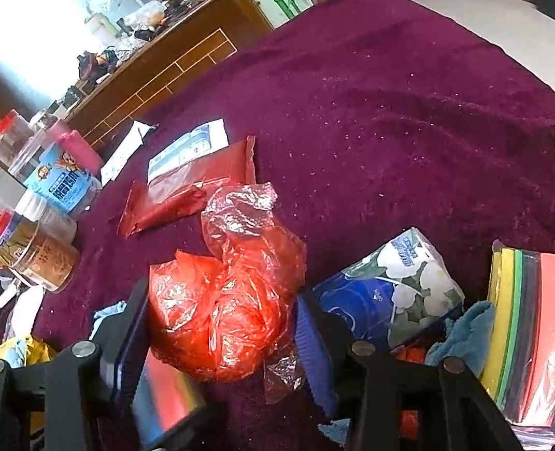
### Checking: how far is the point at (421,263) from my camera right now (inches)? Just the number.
5.8

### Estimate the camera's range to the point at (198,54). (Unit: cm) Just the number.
99.2

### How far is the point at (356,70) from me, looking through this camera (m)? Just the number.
0.312

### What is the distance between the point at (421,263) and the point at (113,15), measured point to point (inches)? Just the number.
53.9

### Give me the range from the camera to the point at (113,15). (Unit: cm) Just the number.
94.7

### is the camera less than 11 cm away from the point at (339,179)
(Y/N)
N.

